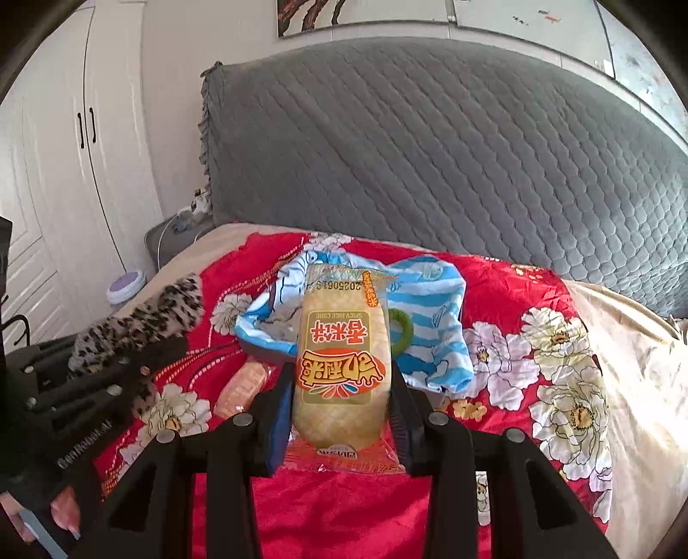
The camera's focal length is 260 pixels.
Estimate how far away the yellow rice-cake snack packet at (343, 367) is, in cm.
10.1
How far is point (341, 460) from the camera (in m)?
0.087
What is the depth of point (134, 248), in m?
1.193
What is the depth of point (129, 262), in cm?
117.6
